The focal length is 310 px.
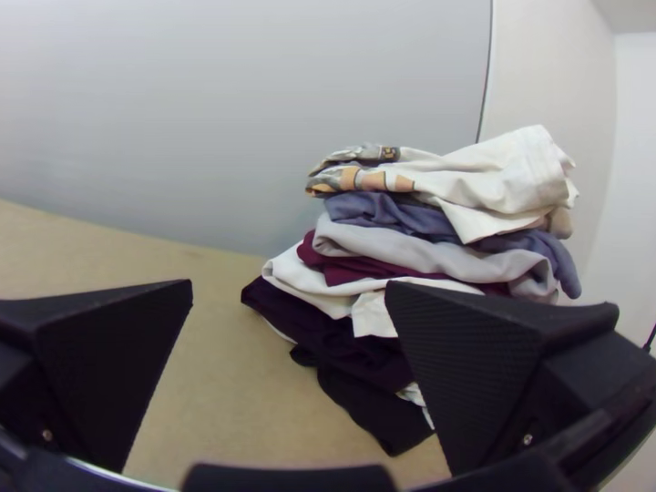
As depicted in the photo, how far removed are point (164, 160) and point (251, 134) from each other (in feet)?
0.575

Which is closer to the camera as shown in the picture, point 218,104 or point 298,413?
point 298,413

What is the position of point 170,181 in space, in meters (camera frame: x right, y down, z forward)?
(-0.298, -0.118, 0.533)

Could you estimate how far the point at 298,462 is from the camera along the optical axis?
191mm

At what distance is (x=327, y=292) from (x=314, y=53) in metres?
0.484

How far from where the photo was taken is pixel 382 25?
1.761 feet

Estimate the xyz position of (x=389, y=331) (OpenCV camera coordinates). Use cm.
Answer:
(5.2, 7.1, 25.0)

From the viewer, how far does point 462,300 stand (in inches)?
2.82

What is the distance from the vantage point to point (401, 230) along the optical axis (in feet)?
0.920

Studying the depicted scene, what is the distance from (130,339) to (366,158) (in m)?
0.298

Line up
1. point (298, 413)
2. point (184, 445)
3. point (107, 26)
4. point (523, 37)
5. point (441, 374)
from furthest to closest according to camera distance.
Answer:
1. point (523, 37)
2. point (107, 26)
3. point (298, 413)
4. point (184, 445)
5. point (441, 374)

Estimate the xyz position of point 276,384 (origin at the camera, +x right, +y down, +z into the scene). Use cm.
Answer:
(-4.4, 13.0, 26.9)

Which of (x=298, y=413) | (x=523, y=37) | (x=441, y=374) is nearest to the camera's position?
(x=441, y=374)

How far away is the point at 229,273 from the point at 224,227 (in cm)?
16.8

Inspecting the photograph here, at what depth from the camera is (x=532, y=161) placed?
0.235 m

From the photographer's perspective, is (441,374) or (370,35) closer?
(441,374)

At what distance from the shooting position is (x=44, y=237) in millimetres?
345

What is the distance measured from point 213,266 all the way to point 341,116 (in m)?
0.378

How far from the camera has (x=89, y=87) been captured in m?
0.411

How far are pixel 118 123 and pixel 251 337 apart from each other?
0.470 metres

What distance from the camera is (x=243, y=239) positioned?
0.616 metres

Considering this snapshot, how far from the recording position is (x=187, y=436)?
0.595 ft

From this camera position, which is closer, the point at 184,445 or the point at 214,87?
the point at 184,445
